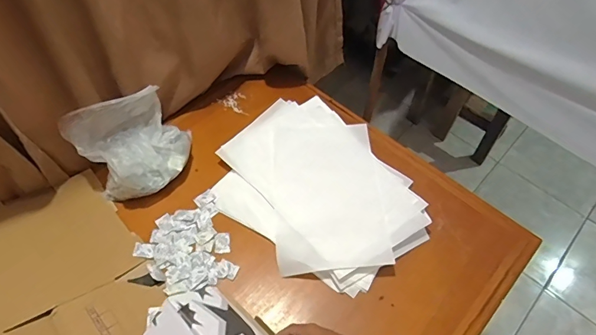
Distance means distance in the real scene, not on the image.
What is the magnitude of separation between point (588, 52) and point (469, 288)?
57.4cm

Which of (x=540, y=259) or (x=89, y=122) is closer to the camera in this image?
(x=89, y=122)

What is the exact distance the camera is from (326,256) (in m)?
0.781

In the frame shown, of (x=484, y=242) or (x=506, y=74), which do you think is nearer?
(x=484, y=242)

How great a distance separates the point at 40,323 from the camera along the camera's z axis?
2.196ft

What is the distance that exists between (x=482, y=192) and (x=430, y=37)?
0.946 metres

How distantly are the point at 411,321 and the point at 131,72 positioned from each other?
2.390 feet

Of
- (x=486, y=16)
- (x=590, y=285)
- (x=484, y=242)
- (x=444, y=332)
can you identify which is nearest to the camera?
(x=444, y=332)

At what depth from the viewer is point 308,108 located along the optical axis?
0.996m

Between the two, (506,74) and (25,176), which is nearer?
(25,176)

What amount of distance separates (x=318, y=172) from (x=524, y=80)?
22.37 inches

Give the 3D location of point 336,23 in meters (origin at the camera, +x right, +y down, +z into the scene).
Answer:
(0.107, -0.397, 1.149)

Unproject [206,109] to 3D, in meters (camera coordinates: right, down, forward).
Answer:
(-0.226, -0.141, 1.023)

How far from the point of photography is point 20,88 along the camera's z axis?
0.708 meters

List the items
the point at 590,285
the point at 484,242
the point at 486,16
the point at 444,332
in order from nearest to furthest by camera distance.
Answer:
the point at 444,332
the point at 484,242
the point at 486,16
the point at 590,285

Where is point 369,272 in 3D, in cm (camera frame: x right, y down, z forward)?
(13.0, 19.2, 76.2)

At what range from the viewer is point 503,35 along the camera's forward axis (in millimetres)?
1003

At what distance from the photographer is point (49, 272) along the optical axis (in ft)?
2.435

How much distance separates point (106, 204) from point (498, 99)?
99.5 centimetres

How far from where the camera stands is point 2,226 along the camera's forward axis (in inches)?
31.04

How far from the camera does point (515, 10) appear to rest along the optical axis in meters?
0.948

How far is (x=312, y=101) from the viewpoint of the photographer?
1.009 meters

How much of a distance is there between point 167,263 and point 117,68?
0.398 metres
